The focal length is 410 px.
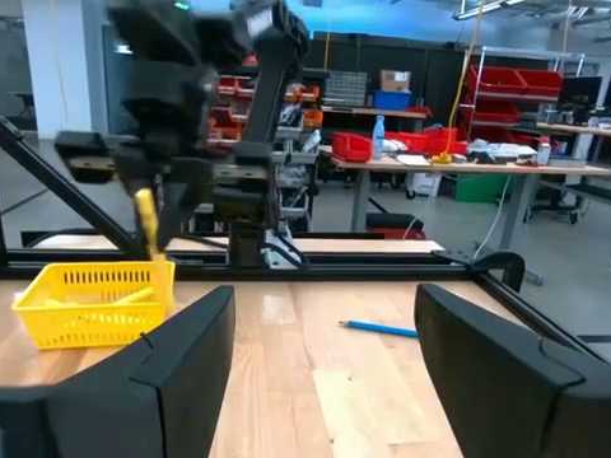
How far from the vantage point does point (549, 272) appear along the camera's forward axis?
3.031 m

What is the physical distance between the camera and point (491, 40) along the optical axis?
489.5cm

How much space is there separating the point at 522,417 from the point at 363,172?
8.484 ft

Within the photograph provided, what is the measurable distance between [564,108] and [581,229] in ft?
3.934

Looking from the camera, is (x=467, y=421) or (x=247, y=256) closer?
(x=467, y=421)

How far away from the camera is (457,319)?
84 mm

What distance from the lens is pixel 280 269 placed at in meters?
0.621

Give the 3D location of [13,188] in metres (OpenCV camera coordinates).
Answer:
(-2.617, -0.360, 3.506)

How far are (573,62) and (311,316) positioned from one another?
18.919 feet

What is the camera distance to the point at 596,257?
3396 mm

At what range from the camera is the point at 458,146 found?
2581 mm

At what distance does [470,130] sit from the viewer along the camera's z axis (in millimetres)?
4229

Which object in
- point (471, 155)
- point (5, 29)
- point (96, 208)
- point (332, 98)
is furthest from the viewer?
point (5, 29)

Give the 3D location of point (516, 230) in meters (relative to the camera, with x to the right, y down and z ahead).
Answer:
(1.548, 0.014, 3.082)

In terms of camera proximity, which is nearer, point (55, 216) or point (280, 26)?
point (280, 26)

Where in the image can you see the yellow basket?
(94, 305)

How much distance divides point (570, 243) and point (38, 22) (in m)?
5.929

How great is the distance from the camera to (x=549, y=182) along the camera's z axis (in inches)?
163.75
